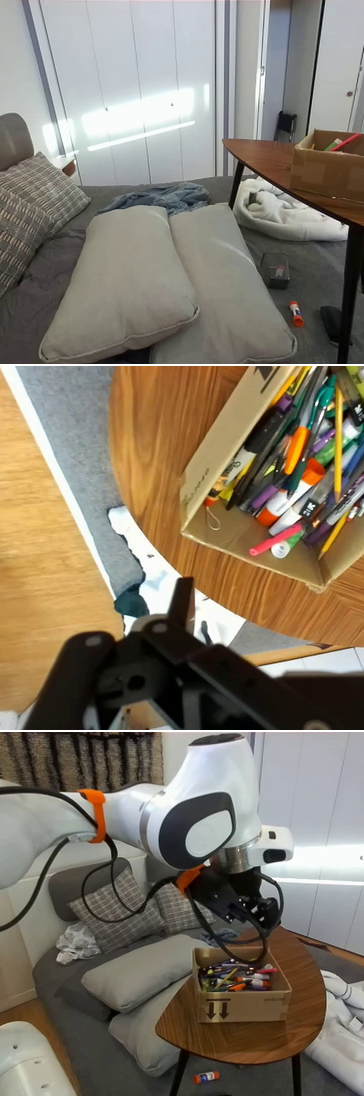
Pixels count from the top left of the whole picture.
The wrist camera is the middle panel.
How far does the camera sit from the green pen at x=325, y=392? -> Around 0.35 m.
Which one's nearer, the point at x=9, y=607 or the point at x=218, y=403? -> the point at x=218, y=403
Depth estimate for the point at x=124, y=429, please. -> Depth: 0.42 m.
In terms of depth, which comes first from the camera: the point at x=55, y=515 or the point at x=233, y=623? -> Should be the point at x=233, y=623.
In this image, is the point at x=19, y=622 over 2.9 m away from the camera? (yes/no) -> no
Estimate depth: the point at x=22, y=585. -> Close to 1.92 m.
